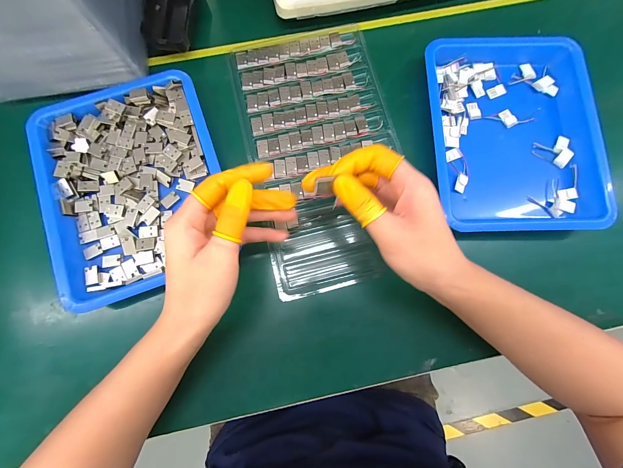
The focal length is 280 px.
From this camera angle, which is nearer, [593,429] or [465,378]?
[593,429]

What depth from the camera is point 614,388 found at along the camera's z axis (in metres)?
0.208

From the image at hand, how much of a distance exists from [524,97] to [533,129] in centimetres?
4.0

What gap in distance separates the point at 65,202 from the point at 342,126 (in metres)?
0.297

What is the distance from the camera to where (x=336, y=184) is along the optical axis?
0.646 ft

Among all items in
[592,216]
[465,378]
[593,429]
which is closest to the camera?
[593,429]

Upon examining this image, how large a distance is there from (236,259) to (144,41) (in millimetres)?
289

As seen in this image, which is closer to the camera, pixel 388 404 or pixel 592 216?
pixel 592 216

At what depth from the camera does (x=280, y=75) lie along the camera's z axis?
0.317 m

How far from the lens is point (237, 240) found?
0.626 feet

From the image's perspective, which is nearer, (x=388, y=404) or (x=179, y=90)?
(x=179, y=90)

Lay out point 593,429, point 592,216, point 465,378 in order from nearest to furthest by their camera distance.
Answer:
point 593,429, point 592,216, point 465,378

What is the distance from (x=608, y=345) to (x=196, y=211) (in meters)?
0.331

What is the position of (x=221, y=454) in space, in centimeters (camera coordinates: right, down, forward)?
(-12.3, 30.0, 37.8)

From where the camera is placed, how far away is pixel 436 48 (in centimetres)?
30.2

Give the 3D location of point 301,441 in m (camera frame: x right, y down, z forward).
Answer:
(-0.011, 0.242, 0.324)

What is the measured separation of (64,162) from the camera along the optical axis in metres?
0.283

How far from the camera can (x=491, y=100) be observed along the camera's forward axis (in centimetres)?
31.6

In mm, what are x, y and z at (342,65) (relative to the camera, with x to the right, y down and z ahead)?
(36, -194, 321)

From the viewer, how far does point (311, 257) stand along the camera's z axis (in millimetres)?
290

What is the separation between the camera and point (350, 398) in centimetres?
39.3

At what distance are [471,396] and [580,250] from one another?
35.80 inches

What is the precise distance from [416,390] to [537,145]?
0.371 m
